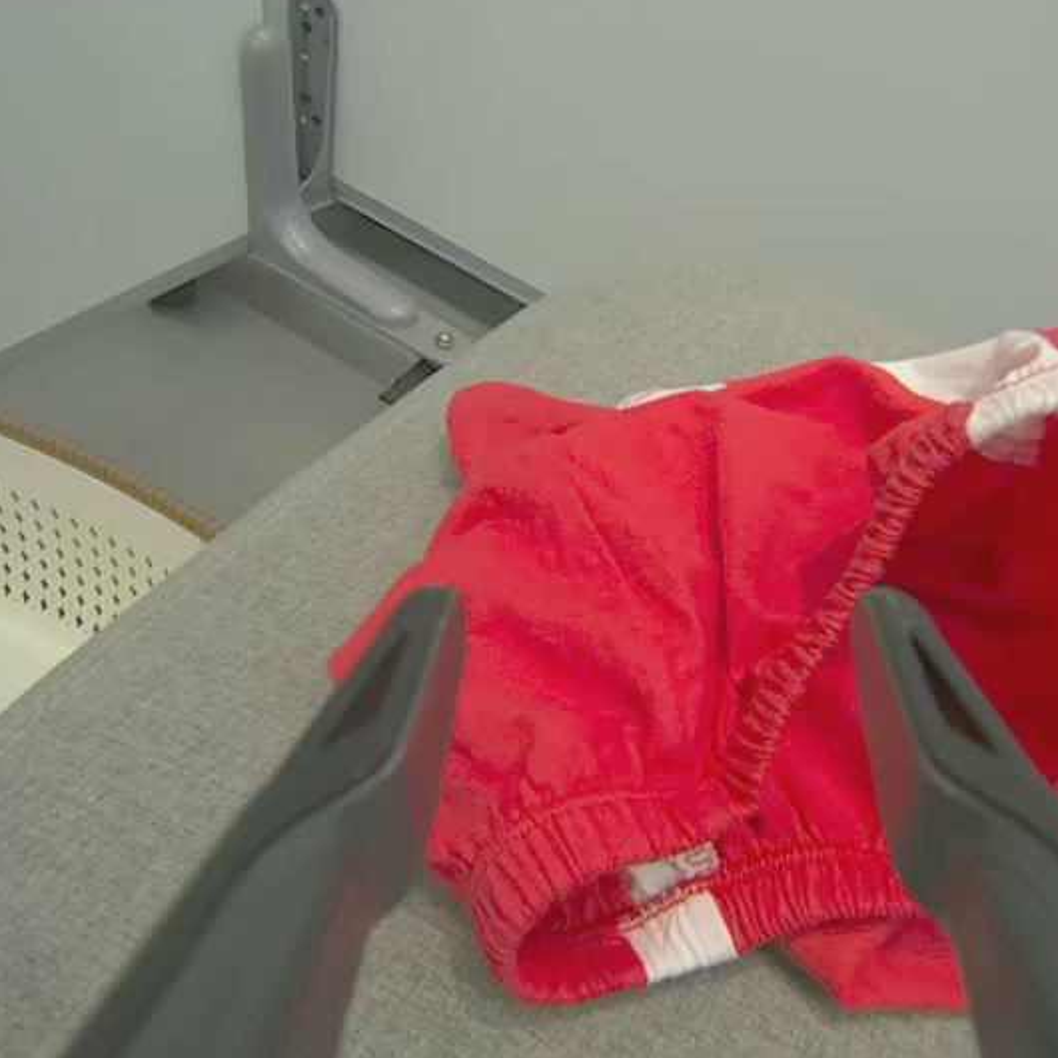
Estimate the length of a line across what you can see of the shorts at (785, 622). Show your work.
Actual size ≈ 14.8 cm
Edges: (762, 375), (821, 985)
Size in the image = sqrt((821 - 762)^2 + (985 - 375)^2) = 613 px
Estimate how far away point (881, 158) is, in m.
0.678
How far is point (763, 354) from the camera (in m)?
0.391
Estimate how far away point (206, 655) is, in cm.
25.1
